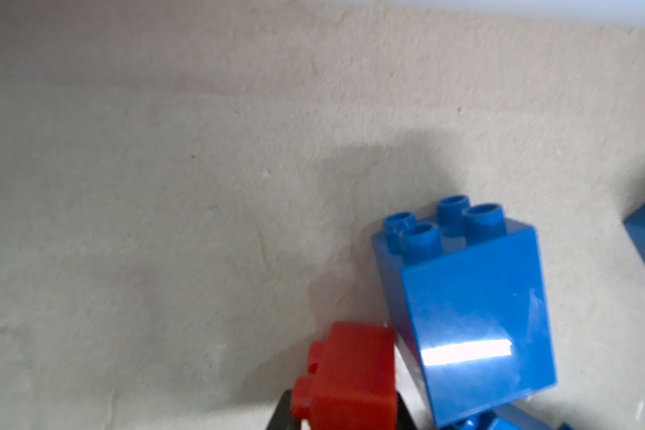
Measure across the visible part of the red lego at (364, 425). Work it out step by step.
Physical size ~ 1.9 cm
Endpoints: (310, 425), (395, 425)
Size in the image = 395 - 310 = 85 px
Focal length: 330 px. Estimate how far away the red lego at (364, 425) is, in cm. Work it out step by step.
Distance = focal length * physical size / size in the image = 330 * 1.9 / 85 = 7.4 cm
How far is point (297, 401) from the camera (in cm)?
8.0
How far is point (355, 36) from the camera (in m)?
0.09
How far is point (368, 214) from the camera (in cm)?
10.0
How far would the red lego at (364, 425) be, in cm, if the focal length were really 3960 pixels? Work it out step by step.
Distance = focal length * physical size / size in the image = 3960 * 1.9 / 85 = 88.5 cm
